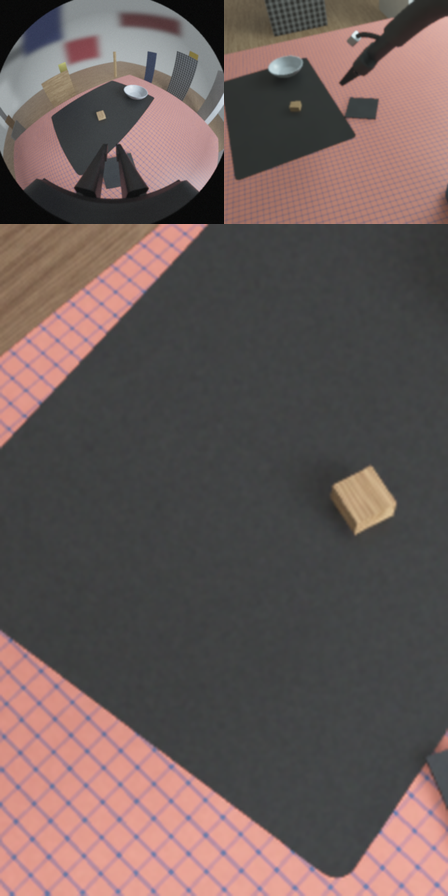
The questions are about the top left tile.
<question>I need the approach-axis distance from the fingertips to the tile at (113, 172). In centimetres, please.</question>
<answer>about 3.5 centimetres</answer>
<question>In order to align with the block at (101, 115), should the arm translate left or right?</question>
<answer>left</answer>
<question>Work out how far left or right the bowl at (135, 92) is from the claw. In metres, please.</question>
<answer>right 0.139 metres</answer>
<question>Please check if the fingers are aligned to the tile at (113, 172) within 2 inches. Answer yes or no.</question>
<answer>no</answer>
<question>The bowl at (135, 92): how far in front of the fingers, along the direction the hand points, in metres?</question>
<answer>about 0.288 metres</answer>
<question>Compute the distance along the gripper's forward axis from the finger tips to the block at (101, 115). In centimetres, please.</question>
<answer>about 16.3 centimetres</answer>
